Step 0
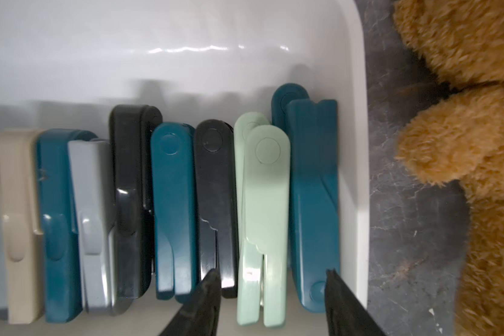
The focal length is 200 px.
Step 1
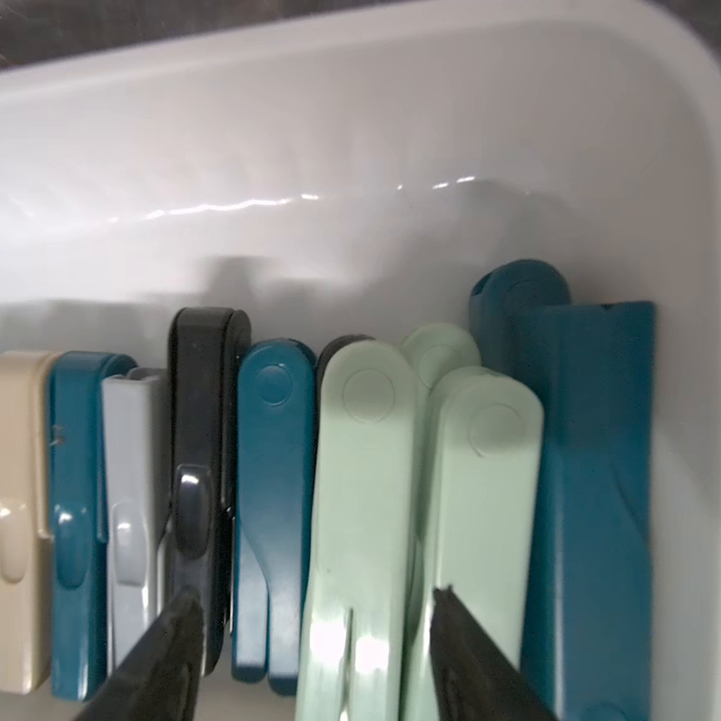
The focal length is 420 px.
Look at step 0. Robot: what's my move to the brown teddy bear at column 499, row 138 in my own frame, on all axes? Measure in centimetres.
The brown teddy bear at column 499, row 138 is 15.1 cm right, 4.0 cm up and 6.9 cm forward.
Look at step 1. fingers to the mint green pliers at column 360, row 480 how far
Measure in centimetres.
4.6 cm from the fingertips.
